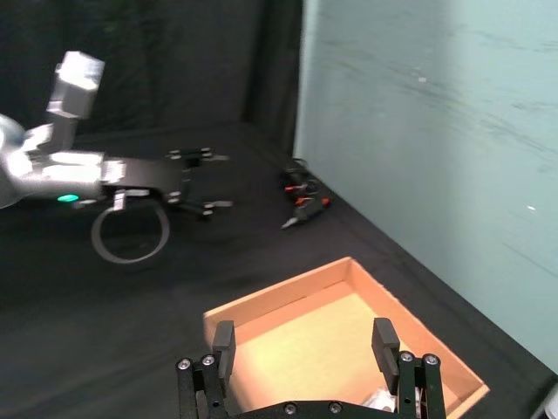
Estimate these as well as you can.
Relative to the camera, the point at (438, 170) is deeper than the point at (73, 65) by 469 mm.
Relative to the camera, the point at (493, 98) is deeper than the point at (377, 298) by 211 mm.
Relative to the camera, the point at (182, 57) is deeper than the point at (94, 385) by 524 mm.
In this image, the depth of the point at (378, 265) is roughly 502 mm.
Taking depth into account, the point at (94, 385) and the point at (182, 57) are 755 mm apart.
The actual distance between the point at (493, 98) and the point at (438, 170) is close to 183 mm.
